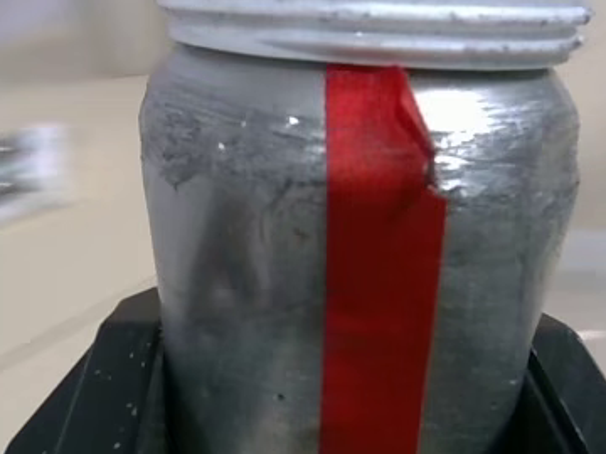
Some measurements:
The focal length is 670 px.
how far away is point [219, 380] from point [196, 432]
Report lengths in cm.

0.9 centimetres.

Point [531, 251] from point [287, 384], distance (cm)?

2.5 centimetres.

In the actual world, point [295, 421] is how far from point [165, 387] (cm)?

1.8 centimetres.

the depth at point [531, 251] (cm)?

6.1 centimetres.

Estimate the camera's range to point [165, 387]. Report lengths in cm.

7.2 centimetres.

